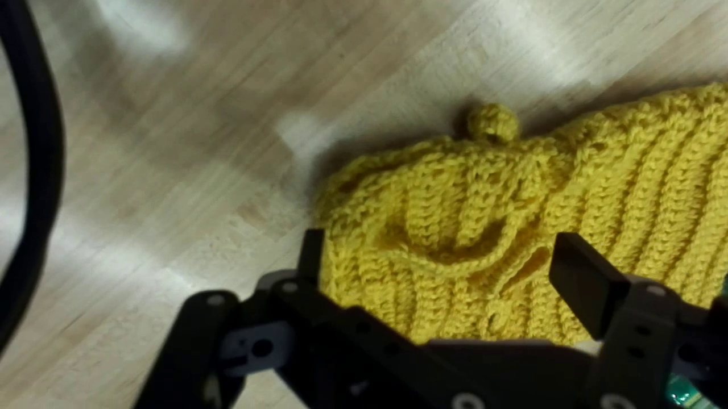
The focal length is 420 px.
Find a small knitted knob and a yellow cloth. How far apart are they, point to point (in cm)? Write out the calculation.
Small knitted knob: pixel (491, 118), depth: about 17.5 cm
Yellow cloth: pixel (443, 212), depth: about 19.1 cm
Gap in the image plane: about 4.3 cm
Depth gap = 19.1 - 17.5 = 1.6 cm
Straight-line distance = sqrt(gap in the image plane^2 + depth gap^2) = sqrt(4.3^2 + 1.6^2) = 4.6 cm
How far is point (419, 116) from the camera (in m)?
0.181
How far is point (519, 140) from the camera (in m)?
0.188
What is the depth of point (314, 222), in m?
0.183
